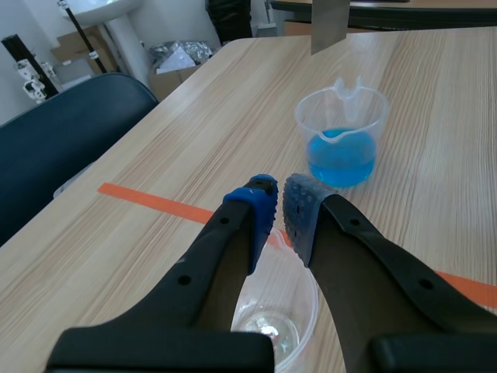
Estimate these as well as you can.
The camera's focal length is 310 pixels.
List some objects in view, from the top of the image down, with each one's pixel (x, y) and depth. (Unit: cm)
- white pedestal sink: [113, 13]; 195.0 cm
- black trash bag: [231, 19]; 229.4 cm
- cardboard box: [72, 47]; 204.8 cm
- clear plastic bag: [199, 52]; 220.7 cm
- cardboard box: [161, 85]; 214.7 cm
- clear plastic cup: [342, 127]; 37.0 cm
- dark blue chair: [46, 145]; 54.3 cm
- blue liquid: [349, 162]; 31.7 cm
- orange tape strip: [485, 294]; 24.2 cm
- clear plastic cup: [279, 301]; 27.5 cm

